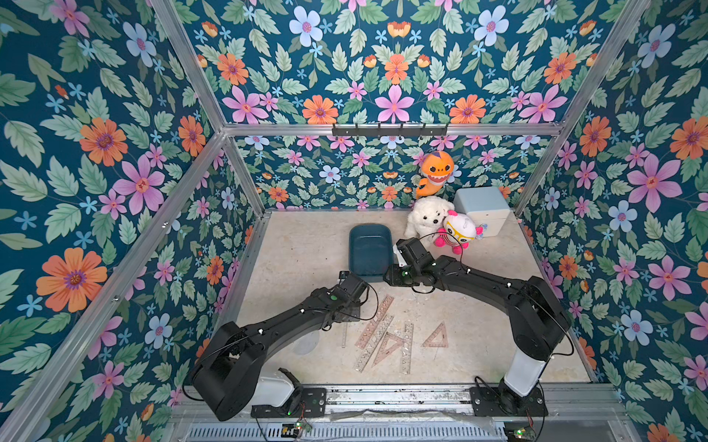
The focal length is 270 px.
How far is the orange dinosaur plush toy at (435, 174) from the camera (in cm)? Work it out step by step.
Opposite edges: (421, 172), (449, 177)
Physical size ≈ 10.5 cm
Size in pixels = √((449 - 421)² + (177 - 172)²) = 28 px
Depth = focal length · physical size / size in pixels = 270 · 10.5 / 28 = 101.2 cm
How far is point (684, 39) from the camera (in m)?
0.596
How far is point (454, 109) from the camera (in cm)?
91.5
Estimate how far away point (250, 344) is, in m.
0.452
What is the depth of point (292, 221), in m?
1.195
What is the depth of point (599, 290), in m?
0.836
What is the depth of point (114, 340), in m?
0.592
